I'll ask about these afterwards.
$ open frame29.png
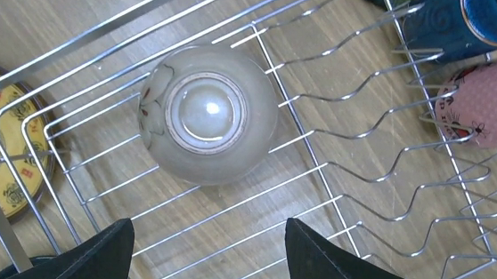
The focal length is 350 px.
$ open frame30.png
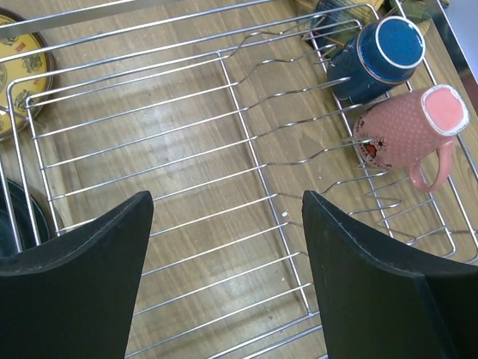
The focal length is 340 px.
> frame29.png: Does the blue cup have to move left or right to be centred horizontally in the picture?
left
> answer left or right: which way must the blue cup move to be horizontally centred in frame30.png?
left
